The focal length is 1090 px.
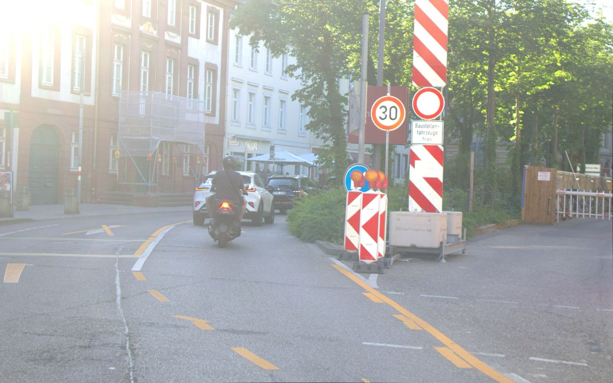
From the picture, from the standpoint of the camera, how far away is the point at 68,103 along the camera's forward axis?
44.3 meters

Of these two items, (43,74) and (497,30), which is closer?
(497,30)

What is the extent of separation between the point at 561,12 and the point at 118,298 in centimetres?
2729

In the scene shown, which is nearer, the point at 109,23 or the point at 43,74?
the point at 43,74

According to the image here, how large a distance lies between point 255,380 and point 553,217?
106ft

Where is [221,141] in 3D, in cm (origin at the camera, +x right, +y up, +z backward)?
(-447, 250, -5923)

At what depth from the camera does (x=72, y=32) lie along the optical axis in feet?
146

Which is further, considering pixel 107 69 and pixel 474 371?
pixel 107 69

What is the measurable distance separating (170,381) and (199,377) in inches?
8.0

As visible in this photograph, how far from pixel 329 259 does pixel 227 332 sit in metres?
8.43

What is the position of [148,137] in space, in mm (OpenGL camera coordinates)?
(-6854, 2208, -48253)

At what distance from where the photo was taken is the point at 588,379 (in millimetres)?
8021

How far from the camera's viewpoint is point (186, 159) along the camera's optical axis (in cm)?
5422

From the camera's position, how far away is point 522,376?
26.6ft

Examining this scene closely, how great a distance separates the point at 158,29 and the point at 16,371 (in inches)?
1749

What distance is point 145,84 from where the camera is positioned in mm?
49761

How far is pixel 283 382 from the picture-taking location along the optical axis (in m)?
7.56

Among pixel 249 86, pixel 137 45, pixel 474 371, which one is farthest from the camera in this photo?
pixel 249 86

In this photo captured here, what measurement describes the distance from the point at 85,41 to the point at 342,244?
94.4 feet

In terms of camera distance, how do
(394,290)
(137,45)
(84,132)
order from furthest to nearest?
(137,45), (84,132), (394,290)

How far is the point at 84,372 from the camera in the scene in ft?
25.1

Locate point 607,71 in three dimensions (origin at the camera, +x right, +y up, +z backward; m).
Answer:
(14.39, 5.46, -51.87)

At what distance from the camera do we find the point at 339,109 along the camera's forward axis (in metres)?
35.7
